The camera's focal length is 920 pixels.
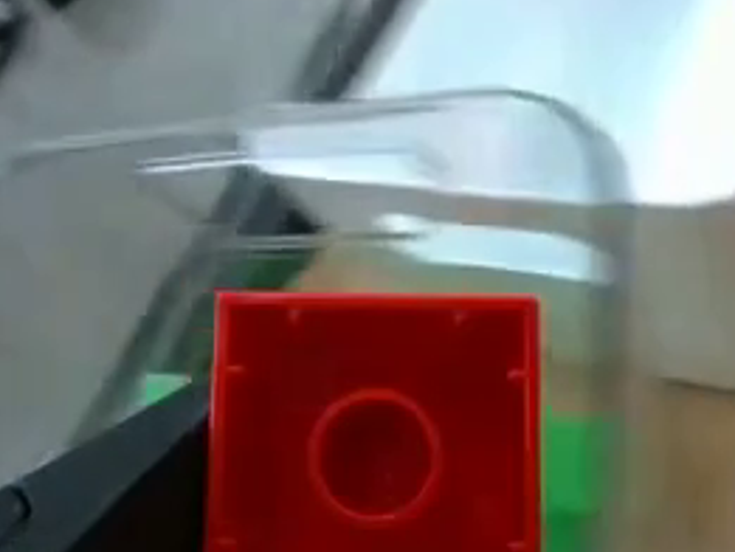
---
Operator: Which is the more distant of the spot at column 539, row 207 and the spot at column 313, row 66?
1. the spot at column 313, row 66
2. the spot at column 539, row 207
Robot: 1.
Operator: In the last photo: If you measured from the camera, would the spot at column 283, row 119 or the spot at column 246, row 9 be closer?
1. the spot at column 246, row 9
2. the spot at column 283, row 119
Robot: 2.
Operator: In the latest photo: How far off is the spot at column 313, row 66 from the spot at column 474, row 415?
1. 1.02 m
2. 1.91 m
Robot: 2.
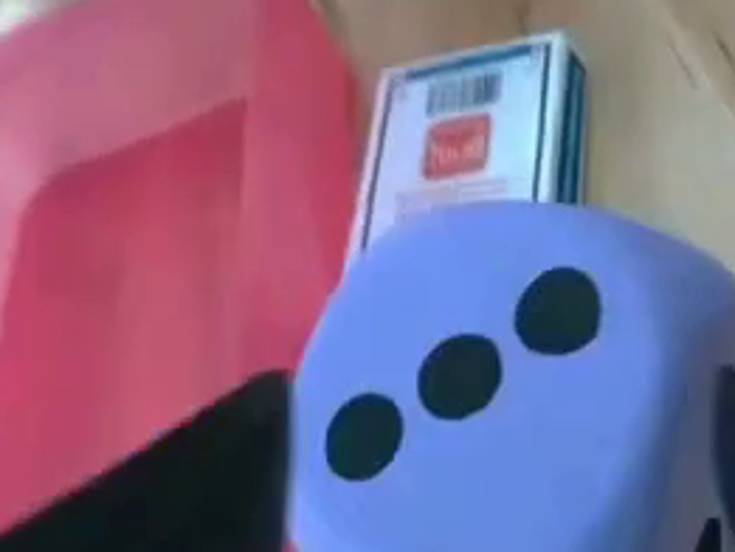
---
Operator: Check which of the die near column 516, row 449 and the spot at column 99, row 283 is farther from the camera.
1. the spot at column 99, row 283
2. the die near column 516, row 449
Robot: 1.
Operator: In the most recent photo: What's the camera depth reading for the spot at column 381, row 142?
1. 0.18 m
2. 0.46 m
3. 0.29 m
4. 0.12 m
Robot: 3.
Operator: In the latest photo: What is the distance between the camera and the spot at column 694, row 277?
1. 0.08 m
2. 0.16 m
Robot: 2.
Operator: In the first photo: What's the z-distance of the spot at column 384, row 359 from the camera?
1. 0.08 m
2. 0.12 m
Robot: 1.
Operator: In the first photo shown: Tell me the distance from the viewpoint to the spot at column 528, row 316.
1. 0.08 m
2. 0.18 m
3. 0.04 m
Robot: 1.
